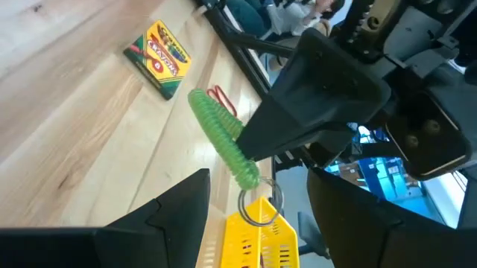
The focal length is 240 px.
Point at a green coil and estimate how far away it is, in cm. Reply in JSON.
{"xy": [222, 126], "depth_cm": 13.2}
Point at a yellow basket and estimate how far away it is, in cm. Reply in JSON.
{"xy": [250, 241], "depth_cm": 25.9}
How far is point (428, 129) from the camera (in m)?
0.141
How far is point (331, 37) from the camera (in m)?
0.136
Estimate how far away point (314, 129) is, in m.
0.146
